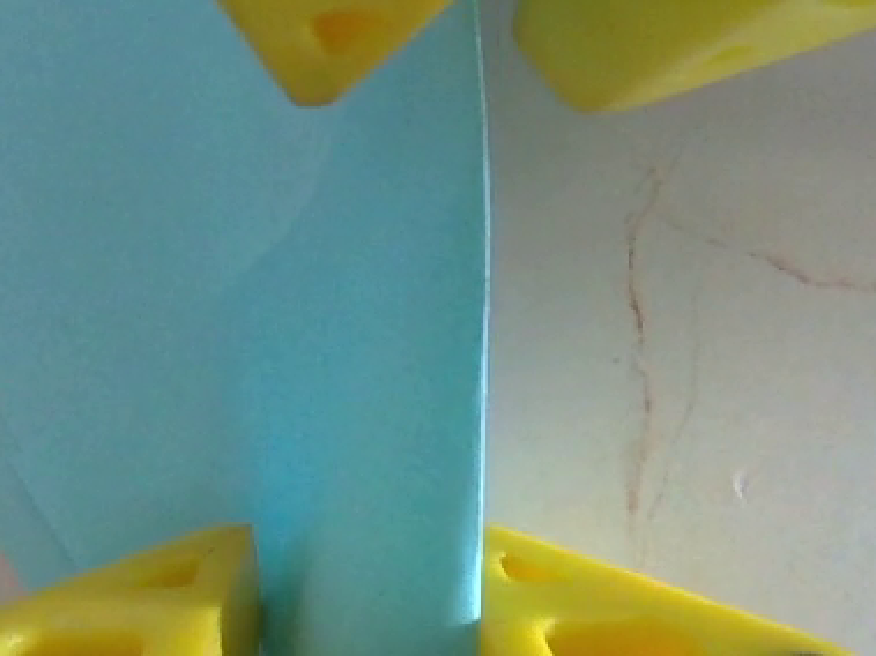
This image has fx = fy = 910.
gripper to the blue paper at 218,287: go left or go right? Pretty sure it's left.
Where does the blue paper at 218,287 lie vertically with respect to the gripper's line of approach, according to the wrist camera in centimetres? I'd say 1.7 cm up.
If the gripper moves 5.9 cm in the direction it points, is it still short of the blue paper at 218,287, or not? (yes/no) no
